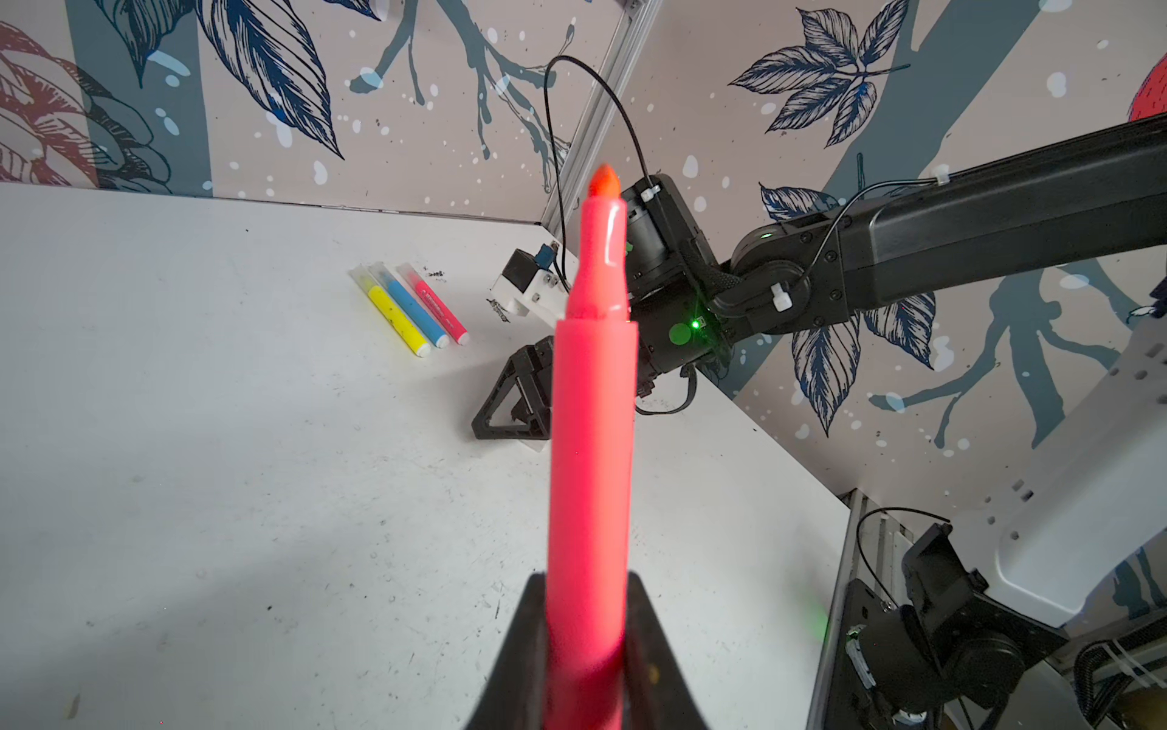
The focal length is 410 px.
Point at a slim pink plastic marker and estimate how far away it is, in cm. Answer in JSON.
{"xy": [593, 384], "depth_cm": 6.8}
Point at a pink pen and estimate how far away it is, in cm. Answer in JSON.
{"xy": [423, 290], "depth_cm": 47.7}
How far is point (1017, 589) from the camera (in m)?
0.272
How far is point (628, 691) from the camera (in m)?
0.063
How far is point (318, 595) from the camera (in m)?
0.236
